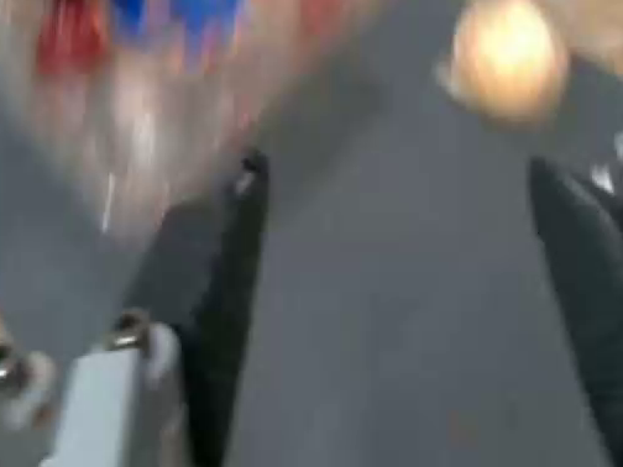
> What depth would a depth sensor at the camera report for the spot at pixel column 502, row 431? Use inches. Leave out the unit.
10.6
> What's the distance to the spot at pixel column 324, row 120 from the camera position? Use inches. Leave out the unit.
16.0
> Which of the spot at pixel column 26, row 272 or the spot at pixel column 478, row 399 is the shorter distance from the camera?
spot at pixel column 478, row 399
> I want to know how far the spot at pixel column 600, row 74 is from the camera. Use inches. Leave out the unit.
16.7
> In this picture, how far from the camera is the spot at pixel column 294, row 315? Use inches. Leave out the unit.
12.4
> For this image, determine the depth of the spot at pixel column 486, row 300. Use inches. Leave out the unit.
12.3
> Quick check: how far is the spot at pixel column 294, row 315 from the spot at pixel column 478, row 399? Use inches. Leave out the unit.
3.8
